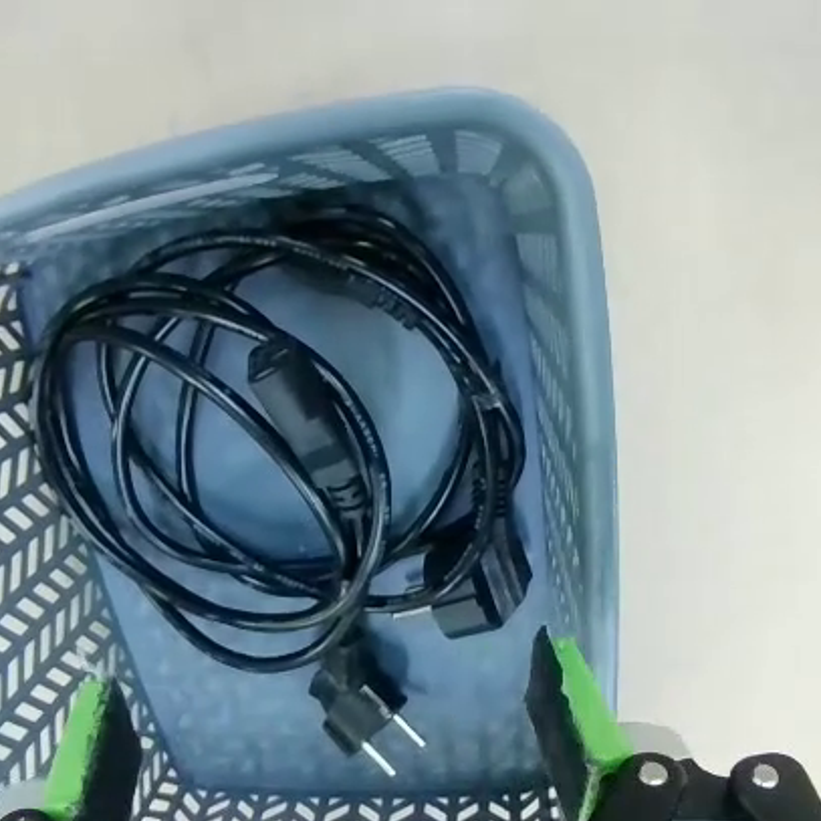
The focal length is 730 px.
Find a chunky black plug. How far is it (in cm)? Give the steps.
Location: (358, 696)
Opposite edges: (328, 731), (398, 687)
Span in pixels = √((398 - 328)² + (731 - 687)²) = 83 px
True span ≈ 3.8 cm
Depth = focal length · true span / span in pixels = 730 · 3.8 / 83 = 33.4 cm
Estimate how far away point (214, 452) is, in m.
0.295
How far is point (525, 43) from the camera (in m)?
0.211
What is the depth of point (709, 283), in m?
0.233
